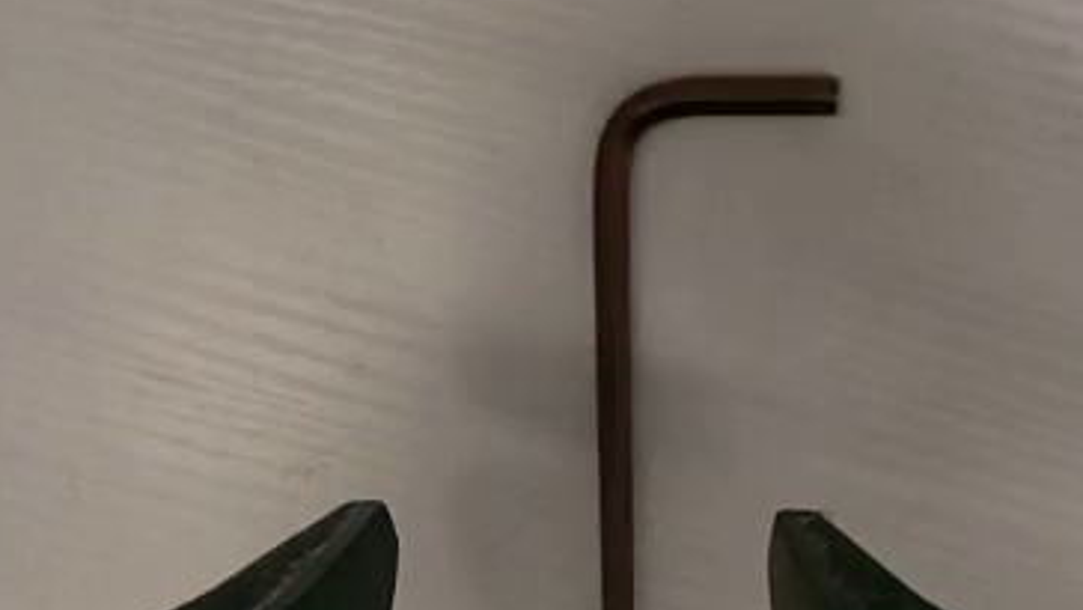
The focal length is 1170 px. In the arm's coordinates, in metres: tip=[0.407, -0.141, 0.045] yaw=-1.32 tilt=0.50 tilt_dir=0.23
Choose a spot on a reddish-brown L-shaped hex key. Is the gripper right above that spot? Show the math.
Reddish-brown L-shaped hex key: pixel (783, 96)
Spot straight below the gripper: (581, 461)
Error right in the picture ≈ 0.026 m
Error up in the picture ≈ 0.052 m
Picture right, in the arm's axes = (cos(yaw), sin(yaw)) = (cos(-1.32), sin(-1.32)) = (0.248, -0.969)
Picture up, in the arm's axes = (-sin(yaw), cos(yaw)) = (0.969, 0.248)
Move = error right × picture right + error up × picture up = 0.026 × (0.248, -0.969) + 0.052 × (0.969, 0.248) = (0.057, -0.012) m
Target = tip + move = (0.407, -0.141) + (0.057, -0.012) = (0.464, -0.153) m
Distance to move = √(0.057² + (-0.012)²) = 0.058 m
Lined up (within 0.02 m)? 0.058 ≥ 0.02, so no
